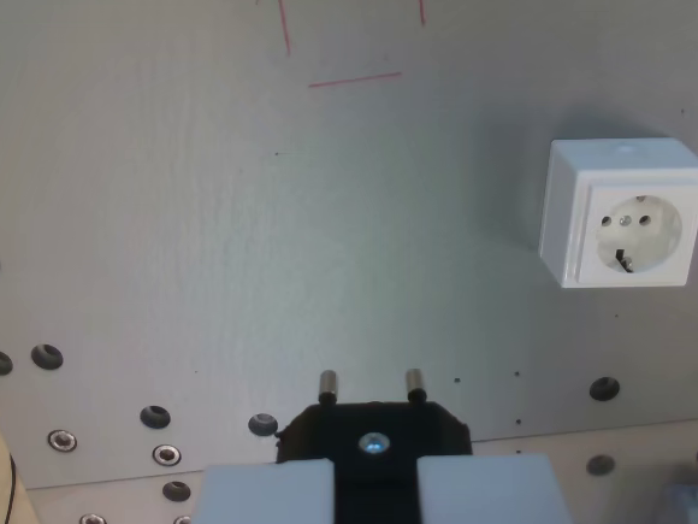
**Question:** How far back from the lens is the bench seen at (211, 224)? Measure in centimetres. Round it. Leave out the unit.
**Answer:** 39

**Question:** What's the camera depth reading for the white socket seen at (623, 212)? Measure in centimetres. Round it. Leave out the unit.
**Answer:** 35

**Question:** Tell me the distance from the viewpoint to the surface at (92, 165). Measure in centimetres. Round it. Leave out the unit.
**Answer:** 38

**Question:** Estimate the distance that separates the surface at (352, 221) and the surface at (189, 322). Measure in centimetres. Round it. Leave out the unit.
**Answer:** 11

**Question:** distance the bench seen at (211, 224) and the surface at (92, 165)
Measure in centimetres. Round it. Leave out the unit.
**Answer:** 7

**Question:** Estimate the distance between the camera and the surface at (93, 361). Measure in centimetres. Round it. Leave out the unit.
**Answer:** 43

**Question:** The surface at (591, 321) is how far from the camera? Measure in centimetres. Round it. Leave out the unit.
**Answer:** 42

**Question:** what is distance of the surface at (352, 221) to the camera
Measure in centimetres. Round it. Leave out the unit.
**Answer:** 39

